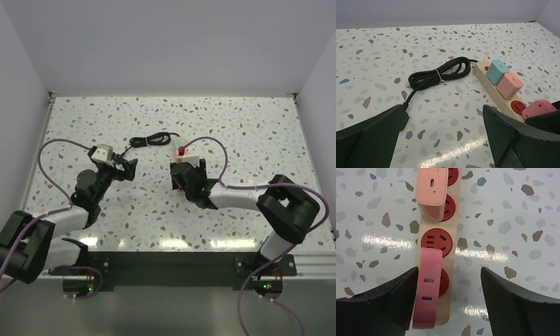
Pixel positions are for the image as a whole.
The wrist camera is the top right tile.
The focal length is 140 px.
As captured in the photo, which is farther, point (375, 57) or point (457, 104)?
point (375, 57)

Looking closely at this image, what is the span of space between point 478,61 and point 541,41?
37.6 centimetres

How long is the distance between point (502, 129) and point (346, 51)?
0.420 metres

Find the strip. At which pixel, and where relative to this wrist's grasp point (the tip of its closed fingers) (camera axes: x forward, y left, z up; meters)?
(481, 72), offset (0.210, -0.090, 0.059)

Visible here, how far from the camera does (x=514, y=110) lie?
292mm

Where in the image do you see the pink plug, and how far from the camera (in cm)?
[539,108], 24.9 cm

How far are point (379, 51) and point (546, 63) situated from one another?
0.558m

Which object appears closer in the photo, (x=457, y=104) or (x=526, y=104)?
(x=457, y=104)

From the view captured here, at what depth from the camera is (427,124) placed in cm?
26.9

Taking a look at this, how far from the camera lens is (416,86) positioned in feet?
1.011

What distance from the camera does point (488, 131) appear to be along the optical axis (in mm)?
128

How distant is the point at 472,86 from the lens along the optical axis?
0.355 m

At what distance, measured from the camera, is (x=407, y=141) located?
0.796 ft

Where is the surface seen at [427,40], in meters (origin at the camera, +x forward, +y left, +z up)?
(0.445, 0.075, 0.145)

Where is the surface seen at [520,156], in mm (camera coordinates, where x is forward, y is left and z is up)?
(72, -38, -38)

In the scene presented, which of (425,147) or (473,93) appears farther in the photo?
(473,93)

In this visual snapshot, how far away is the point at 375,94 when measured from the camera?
29.0 centimetres

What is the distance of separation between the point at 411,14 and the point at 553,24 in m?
0.707

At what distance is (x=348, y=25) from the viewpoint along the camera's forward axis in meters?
0.435
